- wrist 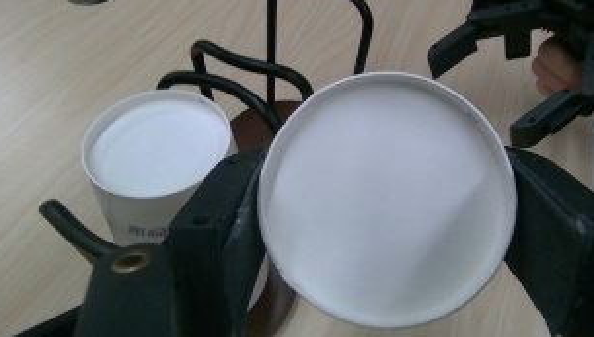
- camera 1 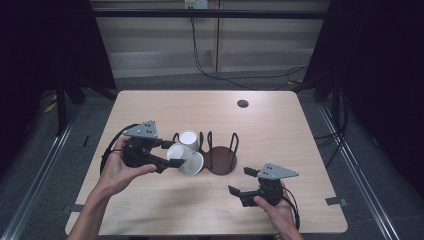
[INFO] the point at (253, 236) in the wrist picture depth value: 8.7 cm.
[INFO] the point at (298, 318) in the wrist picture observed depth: 25.7 cm.
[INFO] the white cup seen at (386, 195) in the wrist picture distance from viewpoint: 8.5 cm.
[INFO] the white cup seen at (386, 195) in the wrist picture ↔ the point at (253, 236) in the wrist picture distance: 2.8 cm.
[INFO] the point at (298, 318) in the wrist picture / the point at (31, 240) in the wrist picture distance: 17.6 cm.
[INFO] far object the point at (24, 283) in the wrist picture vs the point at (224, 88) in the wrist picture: The point at (24, 283) in the wrist picture.
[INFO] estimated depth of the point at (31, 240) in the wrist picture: 28.6 cm.
